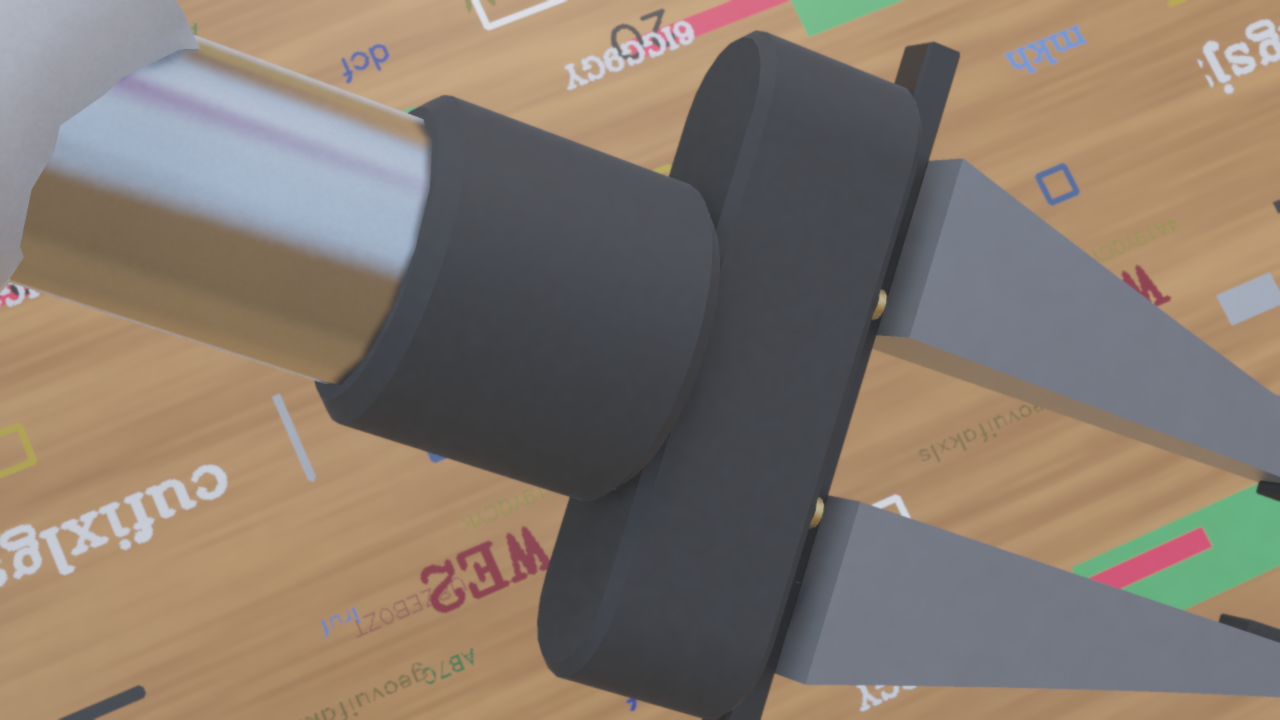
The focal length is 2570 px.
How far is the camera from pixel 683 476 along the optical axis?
1.267ft

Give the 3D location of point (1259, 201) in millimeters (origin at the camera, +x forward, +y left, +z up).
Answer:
(762, -184, 47)

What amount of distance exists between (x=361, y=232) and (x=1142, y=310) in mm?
135

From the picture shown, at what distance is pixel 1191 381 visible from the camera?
42.4 centimetres

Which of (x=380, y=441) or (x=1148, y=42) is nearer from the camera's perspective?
(x=380, y=441)

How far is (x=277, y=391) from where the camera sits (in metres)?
0.712

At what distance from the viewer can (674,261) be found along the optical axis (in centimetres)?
37.5

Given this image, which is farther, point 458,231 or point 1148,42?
point 1148,42

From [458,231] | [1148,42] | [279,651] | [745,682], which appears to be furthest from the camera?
[1148,42]

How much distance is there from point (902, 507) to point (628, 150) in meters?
0.130

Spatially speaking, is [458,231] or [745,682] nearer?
[458,231]

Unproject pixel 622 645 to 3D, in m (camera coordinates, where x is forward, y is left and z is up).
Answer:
(0.385, 0.003, -0.043)

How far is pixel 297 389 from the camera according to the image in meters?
0.713

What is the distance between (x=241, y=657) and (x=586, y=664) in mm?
322

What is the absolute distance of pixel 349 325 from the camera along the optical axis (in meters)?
0.364

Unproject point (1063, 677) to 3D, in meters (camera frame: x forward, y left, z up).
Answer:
(0.416, -0.069, -0.051)

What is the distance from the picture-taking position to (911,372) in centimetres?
73.5

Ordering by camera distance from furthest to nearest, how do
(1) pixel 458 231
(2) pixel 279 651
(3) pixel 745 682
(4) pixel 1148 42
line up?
(4) pixel 1148 42
(2) pixel 279 651
(3) pixel 745 682
(1) pixel 458 231

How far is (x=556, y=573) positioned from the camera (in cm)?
40.4

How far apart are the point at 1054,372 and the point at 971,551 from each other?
0.032 metres

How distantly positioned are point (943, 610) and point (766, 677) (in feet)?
0.098

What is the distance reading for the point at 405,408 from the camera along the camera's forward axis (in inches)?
14.55

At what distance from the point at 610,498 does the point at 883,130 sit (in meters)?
0.071
